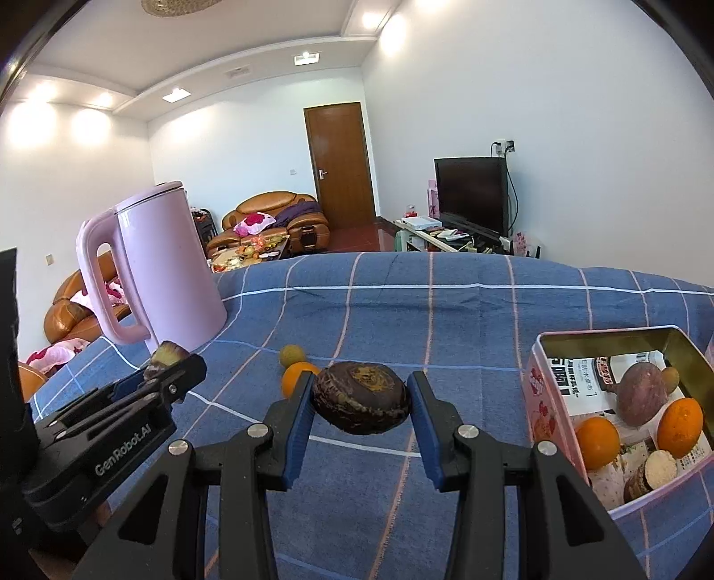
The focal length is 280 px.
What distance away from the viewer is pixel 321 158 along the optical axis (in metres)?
3.696

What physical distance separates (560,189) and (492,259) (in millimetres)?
1167

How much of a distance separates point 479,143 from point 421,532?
1.935 metres

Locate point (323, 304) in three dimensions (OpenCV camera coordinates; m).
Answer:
(-0.042, -0.004, 0.315)

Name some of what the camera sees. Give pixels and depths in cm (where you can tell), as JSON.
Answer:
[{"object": "dark brown round fruit", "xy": [361, 397], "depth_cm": 9.7}, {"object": "small yellow-green fruit", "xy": [292, 356]}, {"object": "pink tin box", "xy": [541, 401], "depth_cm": 14.7}, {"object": "TV", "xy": [472, 192], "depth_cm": 147.5}, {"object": "purple sweet potato", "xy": [641, 394]}]

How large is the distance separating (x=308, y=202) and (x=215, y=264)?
1.906 m

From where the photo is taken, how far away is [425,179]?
2.376 meters

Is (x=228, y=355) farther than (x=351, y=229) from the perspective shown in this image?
No

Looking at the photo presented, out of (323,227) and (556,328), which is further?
(323,227)

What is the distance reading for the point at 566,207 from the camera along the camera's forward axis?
949 millimetres

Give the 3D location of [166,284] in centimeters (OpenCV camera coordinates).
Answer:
(-23.4, -2.8, 27.1)

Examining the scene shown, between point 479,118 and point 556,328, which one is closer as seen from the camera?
point 556,328

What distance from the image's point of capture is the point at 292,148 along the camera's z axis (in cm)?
353.2

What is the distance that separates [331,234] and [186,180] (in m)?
2.528

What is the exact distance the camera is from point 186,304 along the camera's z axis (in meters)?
0.297

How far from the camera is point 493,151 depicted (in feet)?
4.249

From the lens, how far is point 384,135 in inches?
121.72

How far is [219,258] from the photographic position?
196.6 cm
